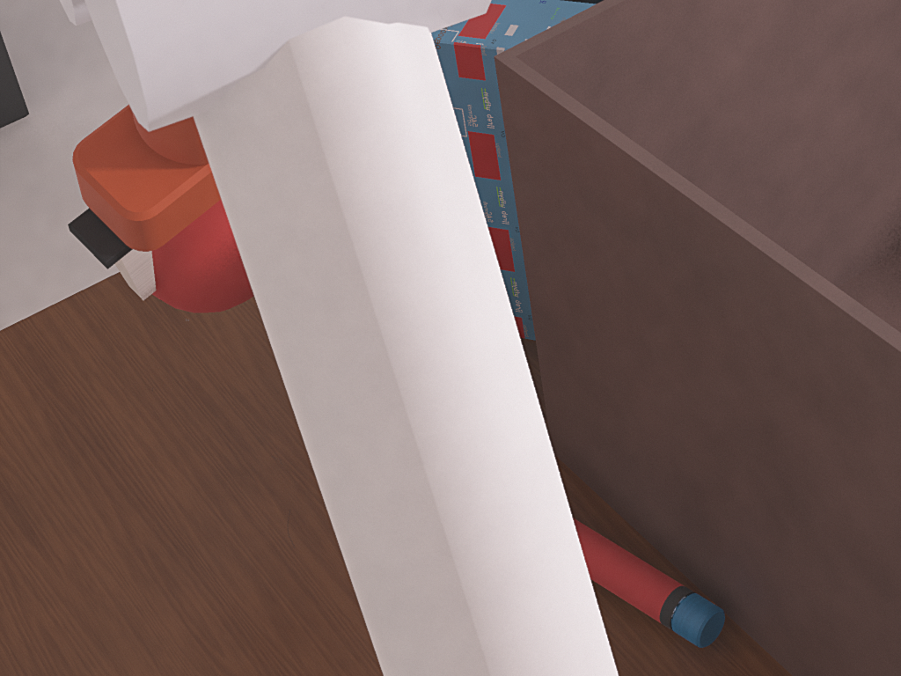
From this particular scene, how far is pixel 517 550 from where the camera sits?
1.544ft

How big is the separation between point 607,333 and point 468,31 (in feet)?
0.511

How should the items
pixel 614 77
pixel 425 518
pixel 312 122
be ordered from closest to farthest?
pixel 312 122, pixel 425 518, pixel 614 77

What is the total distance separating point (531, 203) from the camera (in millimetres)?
776

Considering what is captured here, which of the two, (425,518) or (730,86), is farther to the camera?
(730,86)

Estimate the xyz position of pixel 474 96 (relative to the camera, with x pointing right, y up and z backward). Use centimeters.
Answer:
(1.1, 10.6, -85.1)

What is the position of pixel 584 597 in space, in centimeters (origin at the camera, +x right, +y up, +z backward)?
(3.4, -6.6, -49.2)

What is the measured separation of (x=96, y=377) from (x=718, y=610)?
1.146 feet

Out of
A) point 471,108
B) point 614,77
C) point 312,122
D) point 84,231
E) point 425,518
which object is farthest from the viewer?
point 471,108

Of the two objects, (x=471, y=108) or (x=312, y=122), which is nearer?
(x=312, y=122)

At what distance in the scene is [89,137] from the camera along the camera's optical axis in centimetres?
69.2

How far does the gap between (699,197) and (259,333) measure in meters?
0.365

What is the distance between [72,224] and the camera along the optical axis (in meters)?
0.709

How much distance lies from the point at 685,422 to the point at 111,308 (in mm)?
372

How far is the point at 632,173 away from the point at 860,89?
0.221m

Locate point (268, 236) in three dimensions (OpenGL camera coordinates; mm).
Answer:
(-42, 23, -445)

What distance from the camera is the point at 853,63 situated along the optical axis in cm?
85.7

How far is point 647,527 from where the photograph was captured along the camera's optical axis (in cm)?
83.6

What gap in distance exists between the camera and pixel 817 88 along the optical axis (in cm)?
85.2

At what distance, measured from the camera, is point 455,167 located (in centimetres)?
45.0

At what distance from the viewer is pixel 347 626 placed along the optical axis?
831 millimetres

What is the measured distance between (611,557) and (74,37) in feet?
5.491
